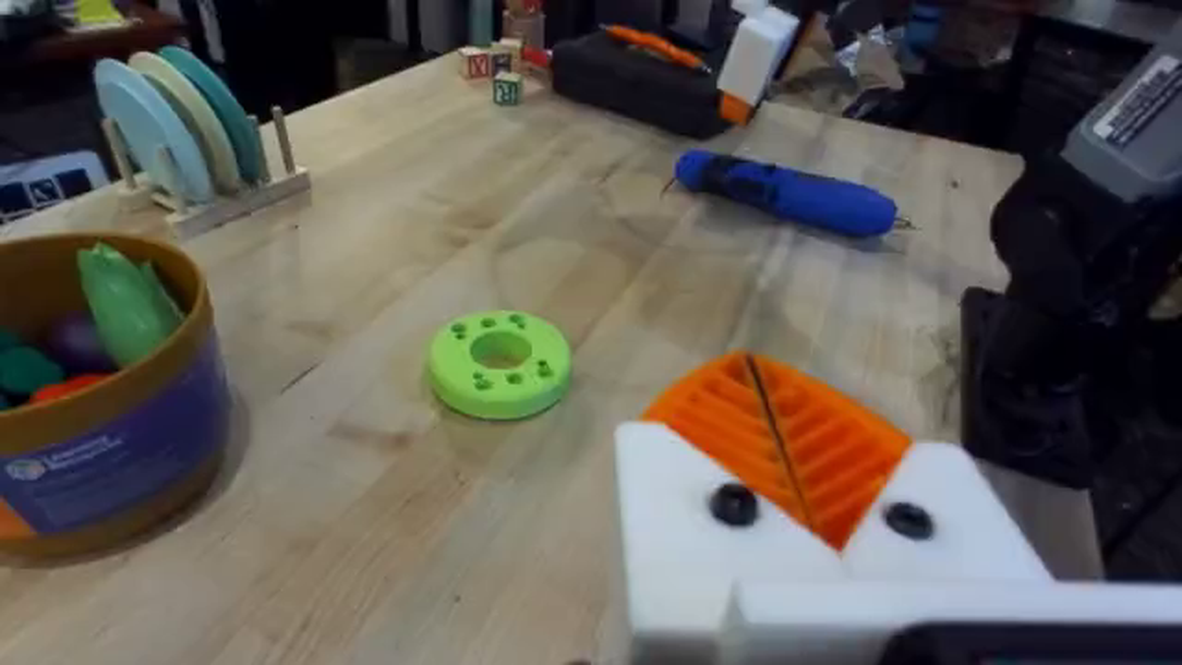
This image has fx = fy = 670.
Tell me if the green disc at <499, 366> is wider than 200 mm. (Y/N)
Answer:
N.
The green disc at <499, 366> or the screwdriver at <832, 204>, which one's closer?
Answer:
The green disc sits closer.
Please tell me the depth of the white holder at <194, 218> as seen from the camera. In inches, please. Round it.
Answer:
Roughly 21 in from the viewpoint.
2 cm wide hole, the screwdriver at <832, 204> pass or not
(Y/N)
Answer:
N.
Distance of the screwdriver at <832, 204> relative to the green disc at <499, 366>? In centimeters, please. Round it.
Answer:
I'd say 36 cm.
